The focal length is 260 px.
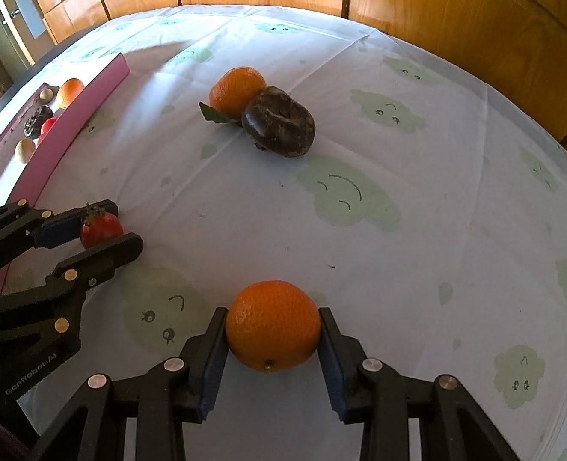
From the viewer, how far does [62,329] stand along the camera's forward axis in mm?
72

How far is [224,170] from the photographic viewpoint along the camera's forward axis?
0.523ft

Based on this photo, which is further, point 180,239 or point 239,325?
point 180,239

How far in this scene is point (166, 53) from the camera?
0.242 meters

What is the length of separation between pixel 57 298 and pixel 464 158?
27.5 centimetres

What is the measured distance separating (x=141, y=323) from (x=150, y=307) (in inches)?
0.42

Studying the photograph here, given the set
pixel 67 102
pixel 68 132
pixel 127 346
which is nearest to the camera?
pixel 127 346

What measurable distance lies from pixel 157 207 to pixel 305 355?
120 mm

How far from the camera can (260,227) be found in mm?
143

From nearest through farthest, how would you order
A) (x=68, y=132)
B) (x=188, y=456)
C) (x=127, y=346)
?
(x=188, y=456) → (x=127, y=346) → (x=68, y=132)

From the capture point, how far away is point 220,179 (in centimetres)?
15.7

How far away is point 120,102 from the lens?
201mm

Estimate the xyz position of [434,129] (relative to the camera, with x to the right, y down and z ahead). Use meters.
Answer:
(0.127, -0.086, 0.183)

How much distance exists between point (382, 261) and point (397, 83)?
0.183m

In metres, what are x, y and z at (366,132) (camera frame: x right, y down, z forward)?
(0.061, -0.072, 0.177)

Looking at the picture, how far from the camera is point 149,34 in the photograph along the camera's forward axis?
0.939 ft

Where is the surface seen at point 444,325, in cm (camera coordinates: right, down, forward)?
(9.1, 5.1, 12.0)

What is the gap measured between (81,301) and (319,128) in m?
0.180

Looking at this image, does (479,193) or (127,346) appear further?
(479,193)

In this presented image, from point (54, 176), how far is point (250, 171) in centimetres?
18.1

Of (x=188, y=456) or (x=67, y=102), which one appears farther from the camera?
(x=67, y=102)

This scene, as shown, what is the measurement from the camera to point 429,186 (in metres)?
0.158

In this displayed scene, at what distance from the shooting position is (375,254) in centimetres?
13.8
